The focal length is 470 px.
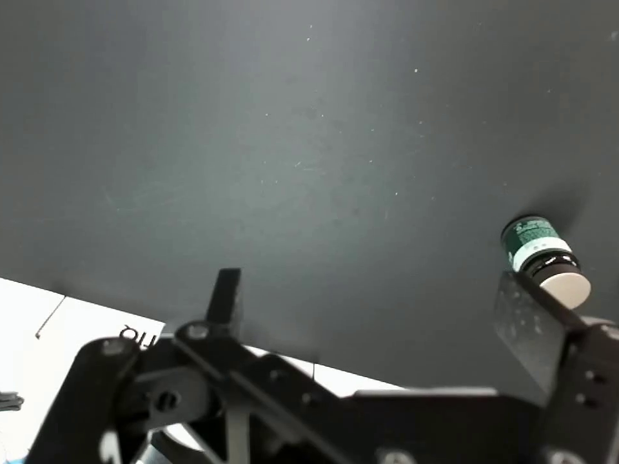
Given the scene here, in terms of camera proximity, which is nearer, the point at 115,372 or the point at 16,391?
the point at 115,372

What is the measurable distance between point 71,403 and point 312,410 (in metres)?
0.046

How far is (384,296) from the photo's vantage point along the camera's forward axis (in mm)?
700

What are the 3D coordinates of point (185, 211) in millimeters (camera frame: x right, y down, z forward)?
(-169, -28, 634)

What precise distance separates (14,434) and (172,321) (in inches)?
21.18

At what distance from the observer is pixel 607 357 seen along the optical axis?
0.345ft

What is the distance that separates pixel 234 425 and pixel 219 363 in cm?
1.3

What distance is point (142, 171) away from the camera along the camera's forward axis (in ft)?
1.976

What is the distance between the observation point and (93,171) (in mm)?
605

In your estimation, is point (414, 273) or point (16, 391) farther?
point (16, 391)

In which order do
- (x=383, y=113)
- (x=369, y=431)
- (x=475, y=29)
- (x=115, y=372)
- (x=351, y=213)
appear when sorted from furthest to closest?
1. (x=351, y=213)
2. (x=383, y=113)
3. (x=475, y=29)
4. (x=115, y=372)
5. (x=369, y=431)

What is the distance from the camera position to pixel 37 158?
0.598 meters

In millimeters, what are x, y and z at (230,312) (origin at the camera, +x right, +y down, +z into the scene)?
(-21, 22, 126)

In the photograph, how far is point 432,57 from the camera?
0.512m

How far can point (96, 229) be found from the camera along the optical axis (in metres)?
0.657

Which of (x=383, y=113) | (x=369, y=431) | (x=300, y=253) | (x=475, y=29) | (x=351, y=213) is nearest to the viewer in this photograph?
(x=369, y=431)

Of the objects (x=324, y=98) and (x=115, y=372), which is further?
(x=324, y=98)

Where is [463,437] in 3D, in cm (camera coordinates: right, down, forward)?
(2.7, 3.7, 8.6)

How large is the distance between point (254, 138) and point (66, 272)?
377mm

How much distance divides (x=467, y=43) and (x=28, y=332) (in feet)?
2.314

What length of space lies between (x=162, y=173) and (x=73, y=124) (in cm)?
12.0

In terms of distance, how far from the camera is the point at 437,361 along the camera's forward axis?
0.769m

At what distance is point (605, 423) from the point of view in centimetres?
8.1
